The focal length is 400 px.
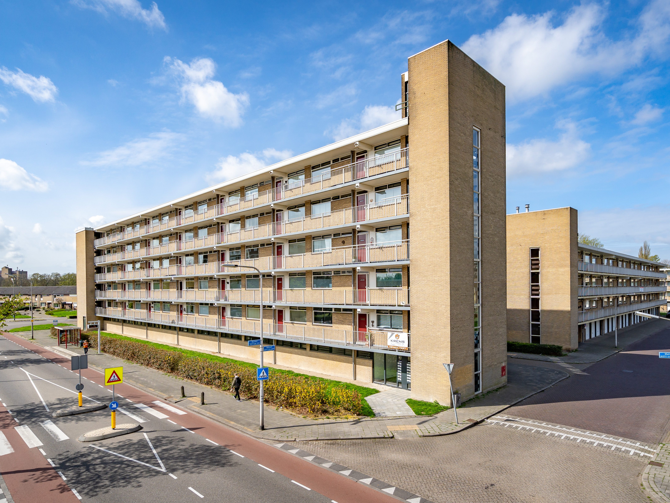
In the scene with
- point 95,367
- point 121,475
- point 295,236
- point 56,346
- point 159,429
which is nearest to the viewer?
point 121,475

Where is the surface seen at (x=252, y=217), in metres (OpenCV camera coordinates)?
(-6.89, -2.88, 33.53)

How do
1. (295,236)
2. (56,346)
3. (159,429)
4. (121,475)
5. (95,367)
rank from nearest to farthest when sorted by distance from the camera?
(121,475) → (159,429) → (295,236) → (95,367) → (56,346)

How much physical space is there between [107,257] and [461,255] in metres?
51.1

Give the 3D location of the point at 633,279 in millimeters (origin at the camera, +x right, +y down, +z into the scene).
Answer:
(44589, 4158, 58351)

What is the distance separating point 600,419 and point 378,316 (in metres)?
12.1

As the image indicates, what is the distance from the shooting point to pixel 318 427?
17.9 m

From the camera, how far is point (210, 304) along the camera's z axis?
38.2 meters

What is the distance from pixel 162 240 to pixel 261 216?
65.3ft

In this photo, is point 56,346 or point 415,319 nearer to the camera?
point 415,319

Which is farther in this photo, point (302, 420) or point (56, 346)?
point (56, 346)

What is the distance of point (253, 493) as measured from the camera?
12.3 meters

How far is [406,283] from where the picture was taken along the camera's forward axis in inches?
892

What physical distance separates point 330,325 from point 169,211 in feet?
88.5

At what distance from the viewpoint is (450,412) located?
63.3 ft

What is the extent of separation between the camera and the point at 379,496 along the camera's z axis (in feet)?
39.0

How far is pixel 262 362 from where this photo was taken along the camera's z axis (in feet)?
61.0

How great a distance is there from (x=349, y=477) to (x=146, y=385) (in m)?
19.0

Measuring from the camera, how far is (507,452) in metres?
15.0

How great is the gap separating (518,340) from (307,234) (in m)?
24.5

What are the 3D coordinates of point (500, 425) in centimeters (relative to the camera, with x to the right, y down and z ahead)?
(757, 792, 1800)

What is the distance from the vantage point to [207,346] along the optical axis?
1489 inches

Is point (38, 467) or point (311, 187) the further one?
point (311, 187)
